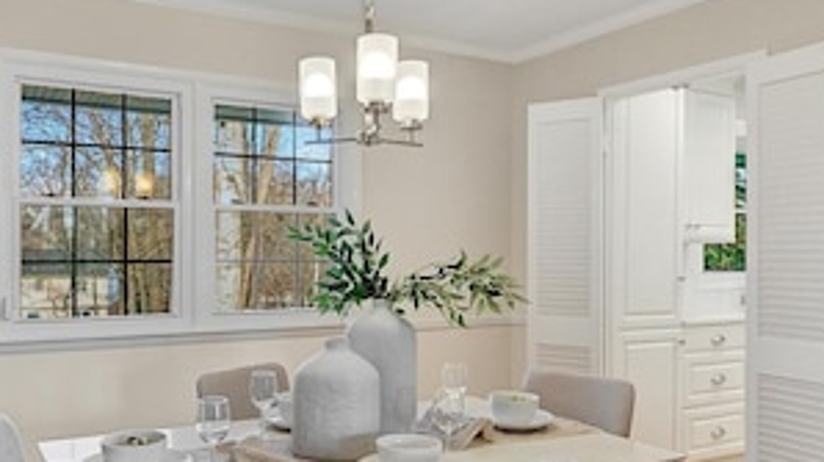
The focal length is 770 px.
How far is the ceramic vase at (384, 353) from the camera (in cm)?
212.5
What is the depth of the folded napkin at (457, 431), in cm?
216.9
